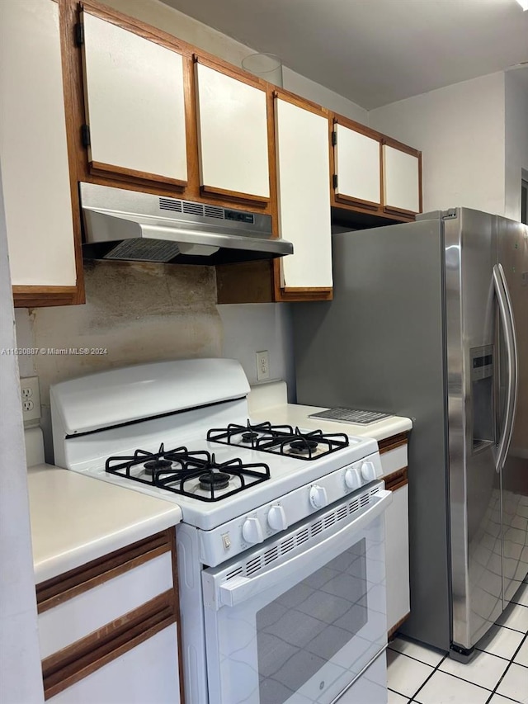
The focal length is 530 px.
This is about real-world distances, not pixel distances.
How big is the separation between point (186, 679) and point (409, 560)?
1158mm

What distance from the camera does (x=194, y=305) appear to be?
2100 millimetres

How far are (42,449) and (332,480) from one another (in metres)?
0.88

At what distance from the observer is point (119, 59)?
144 centimetres

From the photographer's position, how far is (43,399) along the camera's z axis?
1.63m

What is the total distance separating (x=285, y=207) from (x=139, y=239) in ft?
2.44

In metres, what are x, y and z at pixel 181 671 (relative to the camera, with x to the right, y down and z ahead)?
(-0.19, 0.76, 1.25)

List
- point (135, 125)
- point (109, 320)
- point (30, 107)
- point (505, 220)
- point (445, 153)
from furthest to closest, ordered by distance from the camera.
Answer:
point (445, 153)
point (505, 220)
point (109, 320)
point (135, 125)
point (30, 107)

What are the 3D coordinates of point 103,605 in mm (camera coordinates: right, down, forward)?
(-329, 519, 1084)

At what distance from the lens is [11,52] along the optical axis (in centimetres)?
122

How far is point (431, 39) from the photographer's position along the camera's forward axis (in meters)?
2.36

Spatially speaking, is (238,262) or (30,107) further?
(238,262)

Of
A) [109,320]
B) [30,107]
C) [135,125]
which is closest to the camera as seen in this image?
[30,107]

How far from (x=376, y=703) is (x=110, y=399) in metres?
1.31

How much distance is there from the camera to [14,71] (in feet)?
4.01

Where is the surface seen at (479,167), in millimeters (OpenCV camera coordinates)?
(1150, -985, 2818)

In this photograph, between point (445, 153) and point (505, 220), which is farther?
point (445, 153)

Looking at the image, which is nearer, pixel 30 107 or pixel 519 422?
pixel 30 107

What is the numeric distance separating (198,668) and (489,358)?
4.96ft

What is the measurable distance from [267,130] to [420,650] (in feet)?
6.83

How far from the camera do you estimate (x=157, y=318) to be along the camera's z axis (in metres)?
1.97

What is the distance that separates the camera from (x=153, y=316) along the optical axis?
1.95 m

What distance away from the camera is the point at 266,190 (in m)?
1.91
